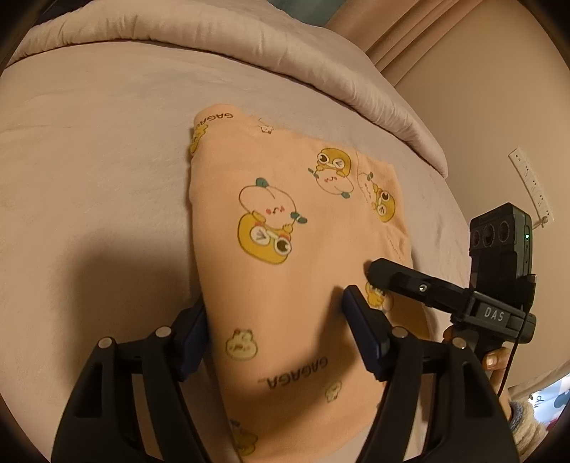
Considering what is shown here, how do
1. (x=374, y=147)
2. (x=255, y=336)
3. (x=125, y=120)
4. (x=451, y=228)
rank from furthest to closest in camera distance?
1. (x=451, y=228)
2. (x=374, y=147)
3. (x=125, y=120)
4. (x=255, y=336)

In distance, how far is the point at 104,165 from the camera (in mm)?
93

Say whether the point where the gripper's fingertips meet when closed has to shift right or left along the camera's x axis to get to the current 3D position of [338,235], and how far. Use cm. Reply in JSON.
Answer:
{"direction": "right", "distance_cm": 3.5}

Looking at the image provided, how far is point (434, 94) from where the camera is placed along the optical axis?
0.985 m

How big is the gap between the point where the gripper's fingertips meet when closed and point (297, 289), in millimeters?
20

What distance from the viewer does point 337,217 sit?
0.156 m

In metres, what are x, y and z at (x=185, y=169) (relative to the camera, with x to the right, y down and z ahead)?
(-0.065, -0.042, 0.128)

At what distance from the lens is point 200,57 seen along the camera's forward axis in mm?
201

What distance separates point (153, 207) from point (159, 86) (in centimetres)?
13.4

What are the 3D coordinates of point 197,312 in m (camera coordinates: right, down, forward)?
(-0.041, 0.036, 0.091)

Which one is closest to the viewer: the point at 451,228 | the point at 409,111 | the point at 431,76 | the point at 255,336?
the point at 255,336

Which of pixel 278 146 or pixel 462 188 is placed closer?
pixel 278 146

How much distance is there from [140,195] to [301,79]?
1.031ft

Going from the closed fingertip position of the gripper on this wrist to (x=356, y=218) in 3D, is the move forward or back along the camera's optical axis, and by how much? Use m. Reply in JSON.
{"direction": "forward", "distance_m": 0.036}

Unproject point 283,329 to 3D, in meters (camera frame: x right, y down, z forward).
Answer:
(-0.002, 0.046, 0.099)

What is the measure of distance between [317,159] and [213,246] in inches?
4.55

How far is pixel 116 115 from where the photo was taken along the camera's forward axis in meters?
0.109

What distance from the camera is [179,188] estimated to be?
4.80 inches

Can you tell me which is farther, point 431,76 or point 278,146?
point 431,76

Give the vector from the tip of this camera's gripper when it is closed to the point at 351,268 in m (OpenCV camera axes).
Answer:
(0.044, -0.012, 0.013)

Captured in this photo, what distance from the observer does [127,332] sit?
0.260 ft

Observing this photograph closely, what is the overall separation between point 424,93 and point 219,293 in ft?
5.432

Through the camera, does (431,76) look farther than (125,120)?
Yes

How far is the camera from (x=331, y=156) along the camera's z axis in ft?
0.604

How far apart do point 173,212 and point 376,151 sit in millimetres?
316

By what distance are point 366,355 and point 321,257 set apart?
0.215 feet

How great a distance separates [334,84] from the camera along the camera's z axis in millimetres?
306
